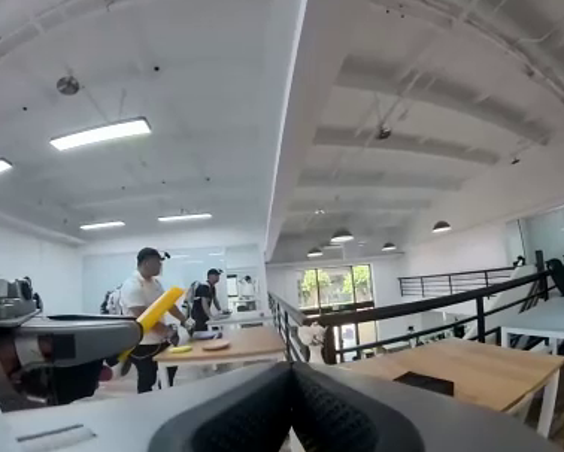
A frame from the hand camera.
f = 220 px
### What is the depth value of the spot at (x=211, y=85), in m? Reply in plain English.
Seen from the camera, the spot at (x=211, y=85) lies at a depth of 2.705 m.

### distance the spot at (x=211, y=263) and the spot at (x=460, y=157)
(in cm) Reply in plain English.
Going straight from the spot at (x=211, y=263) to the spot at (x=460, y=157) covers 667.1 cm.

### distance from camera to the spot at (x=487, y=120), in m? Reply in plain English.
Relative to the camera, the spot at (x=487, y=120) sits at a depth of 2.824 m.

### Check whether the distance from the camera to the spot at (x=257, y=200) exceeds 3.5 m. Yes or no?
yes

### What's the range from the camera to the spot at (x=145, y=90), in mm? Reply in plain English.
The estimated depth of the spot at (x=145, y=90) from the camera is 2540 mm.

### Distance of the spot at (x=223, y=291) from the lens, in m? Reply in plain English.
In camera coordinates, the spot at (x=223, y=291) has a depth of 5.507 m.

